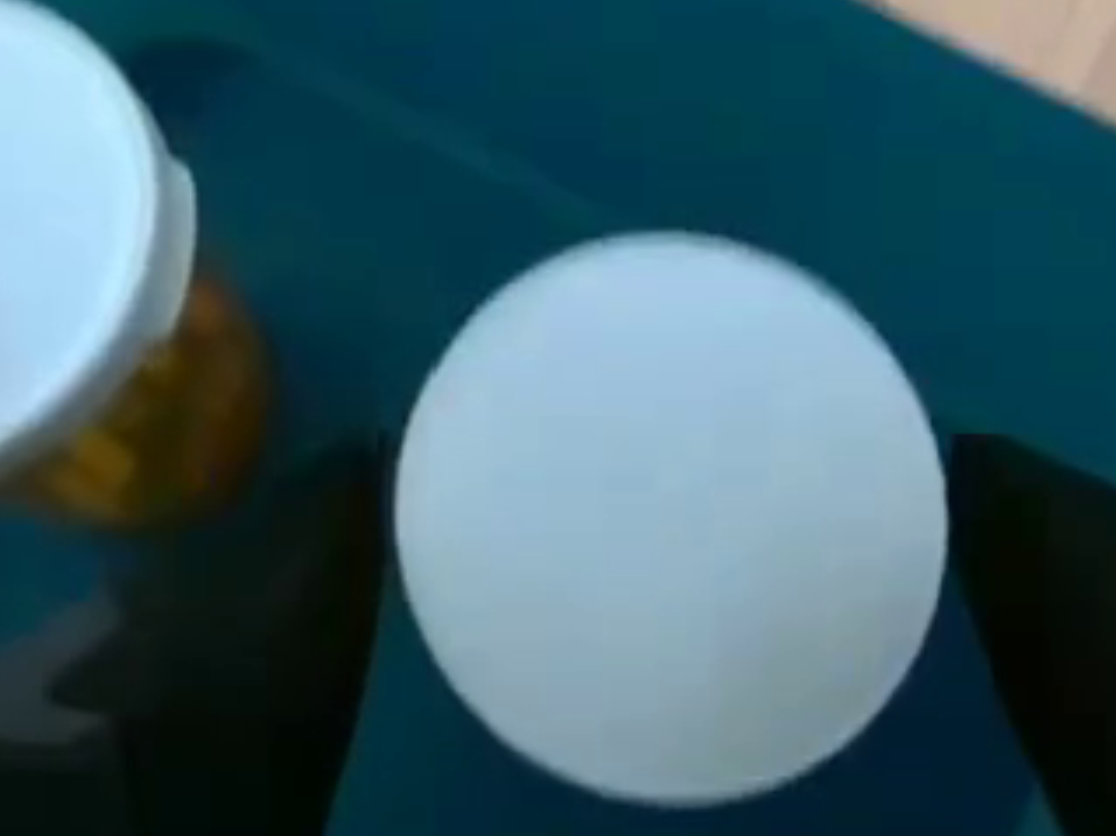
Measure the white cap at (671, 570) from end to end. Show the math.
True span ≈ 4.7 cm
Endpoints: (671, 236), (671, 802)
Apparent span = 802 - 236 = 566 px
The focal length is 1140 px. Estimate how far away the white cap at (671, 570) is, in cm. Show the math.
Distance from the camera = focal length × true span / apparent span = 1140 × 4.7 / 566 = 9.5 cm
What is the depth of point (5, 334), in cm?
9.7
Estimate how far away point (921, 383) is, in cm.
17.2
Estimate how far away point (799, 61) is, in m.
0.124
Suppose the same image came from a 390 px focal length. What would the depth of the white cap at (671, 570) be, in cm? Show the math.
Distance from the camera = focal length × true span / apparent span = 390 × 4.7 / 566 = 3.2 cm
